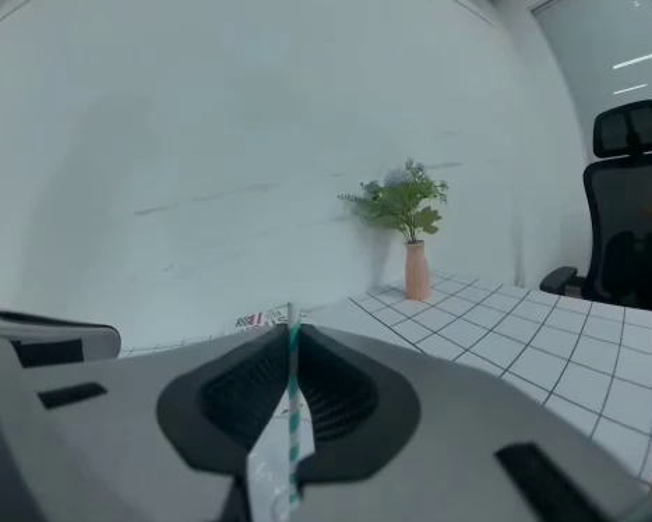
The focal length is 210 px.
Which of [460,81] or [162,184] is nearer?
[162,184]

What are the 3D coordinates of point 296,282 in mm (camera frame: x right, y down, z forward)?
(-71, 54, 517)

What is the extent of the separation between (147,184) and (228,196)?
0.193 metres

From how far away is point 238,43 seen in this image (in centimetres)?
34.3

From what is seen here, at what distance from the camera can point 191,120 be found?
0.353 metres

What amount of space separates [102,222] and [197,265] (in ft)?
0.841

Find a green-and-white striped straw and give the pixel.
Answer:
[293, 406]

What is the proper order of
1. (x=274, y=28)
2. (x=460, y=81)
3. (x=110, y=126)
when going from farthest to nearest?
1. (x=460, y=81)
2. (x=274, y=28)
3. (x=110, y=126)

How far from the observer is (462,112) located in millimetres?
679

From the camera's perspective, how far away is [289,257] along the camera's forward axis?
500 millimetres

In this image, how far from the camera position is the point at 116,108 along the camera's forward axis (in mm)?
268

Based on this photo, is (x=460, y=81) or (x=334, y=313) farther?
(x=460, y=81)

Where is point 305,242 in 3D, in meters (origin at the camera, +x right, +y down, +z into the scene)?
(-0.050, -0.045, 0.508)

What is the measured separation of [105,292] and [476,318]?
0.797 meters

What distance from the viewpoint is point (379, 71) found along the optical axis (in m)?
0.510

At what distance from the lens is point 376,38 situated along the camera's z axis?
48.7 centimetres

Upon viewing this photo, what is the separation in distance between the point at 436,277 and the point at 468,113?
2.378 ft

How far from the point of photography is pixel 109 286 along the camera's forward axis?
34.6 cm
